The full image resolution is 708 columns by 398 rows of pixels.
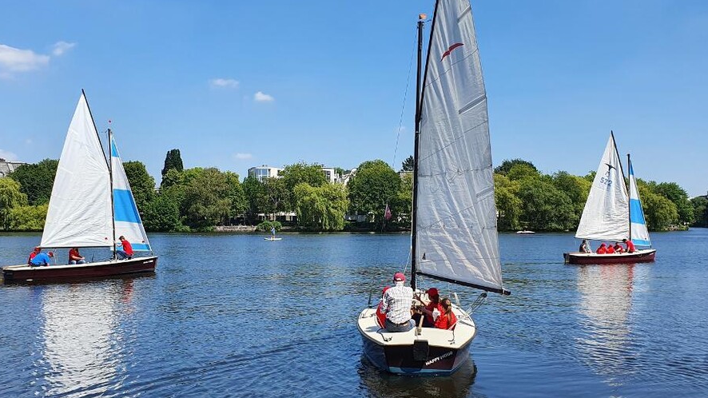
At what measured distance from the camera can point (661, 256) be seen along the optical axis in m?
72.1

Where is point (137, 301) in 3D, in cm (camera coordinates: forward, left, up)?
(3509, 1189, -565)

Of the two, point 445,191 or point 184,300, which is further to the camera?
point 184,300

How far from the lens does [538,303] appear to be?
33.1 metres

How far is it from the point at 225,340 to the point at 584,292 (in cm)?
2376

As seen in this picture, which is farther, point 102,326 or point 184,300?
point 184,300

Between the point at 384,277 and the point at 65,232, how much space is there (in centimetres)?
2292

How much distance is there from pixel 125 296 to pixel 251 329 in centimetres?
1418

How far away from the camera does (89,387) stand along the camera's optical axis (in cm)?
1774

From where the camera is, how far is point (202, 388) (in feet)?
57.3

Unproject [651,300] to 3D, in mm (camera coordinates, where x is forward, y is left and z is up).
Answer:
(34718, -16918, -5736)

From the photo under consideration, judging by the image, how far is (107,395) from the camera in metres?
16.9

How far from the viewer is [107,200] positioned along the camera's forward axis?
4652 cm

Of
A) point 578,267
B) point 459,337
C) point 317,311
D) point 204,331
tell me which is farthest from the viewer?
point 578,267

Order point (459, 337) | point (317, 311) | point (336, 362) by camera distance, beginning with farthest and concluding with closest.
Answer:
point (317, 311) > point (336, 362) > point (459, 337)

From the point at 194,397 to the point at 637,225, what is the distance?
55957 millimetres

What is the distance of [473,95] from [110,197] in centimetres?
3574

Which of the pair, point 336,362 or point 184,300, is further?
point 184,300

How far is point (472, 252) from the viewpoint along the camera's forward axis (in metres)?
18.9

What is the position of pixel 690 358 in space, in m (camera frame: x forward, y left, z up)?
(20.23, -11.17, -5.30)

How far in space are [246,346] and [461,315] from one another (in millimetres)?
7986

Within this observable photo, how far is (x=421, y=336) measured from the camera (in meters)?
17.0

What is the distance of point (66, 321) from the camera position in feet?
93.5
